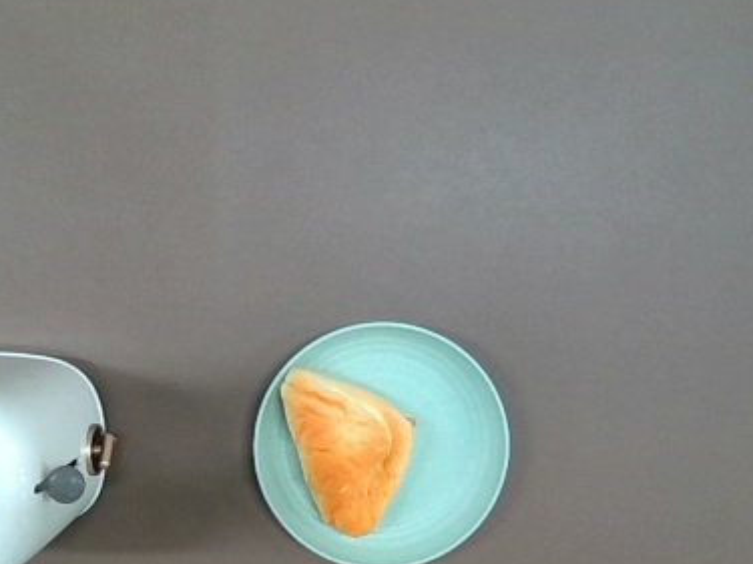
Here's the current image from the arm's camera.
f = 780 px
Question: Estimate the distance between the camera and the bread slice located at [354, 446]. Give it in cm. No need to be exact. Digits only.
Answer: 57

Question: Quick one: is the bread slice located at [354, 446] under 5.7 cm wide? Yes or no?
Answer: no

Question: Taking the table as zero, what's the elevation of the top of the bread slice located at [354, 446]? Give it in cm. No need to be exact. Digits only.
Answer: 5

